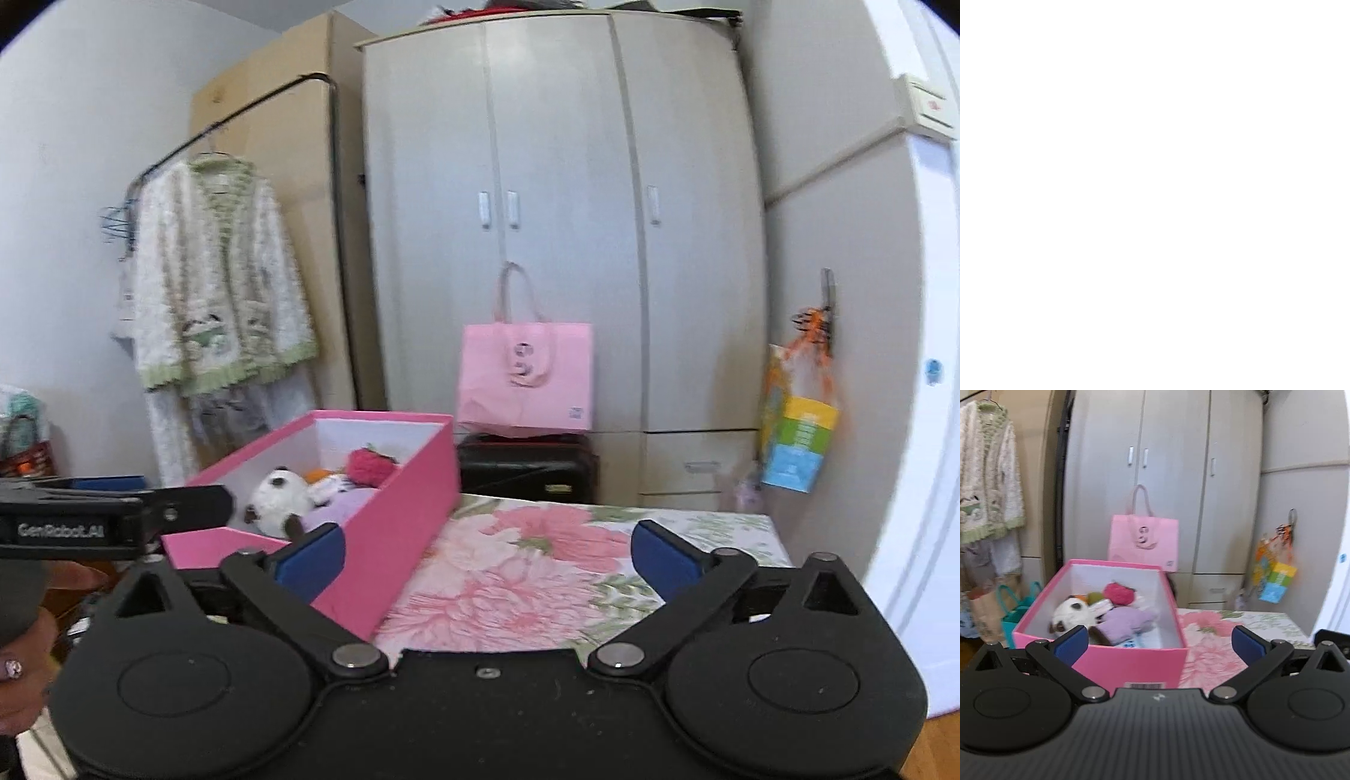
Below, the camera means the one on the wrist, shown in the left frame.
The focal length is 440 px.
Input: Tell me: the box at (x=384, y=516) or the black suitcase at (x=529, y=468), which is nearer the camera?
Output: The box is nearer the lens.
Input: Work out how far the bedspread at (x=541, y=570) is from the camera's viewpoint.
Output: Its depth is about 40.8 centimetres.
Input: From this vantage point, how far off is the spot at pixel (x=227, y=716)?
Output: Approximately 4.0 centimetres.
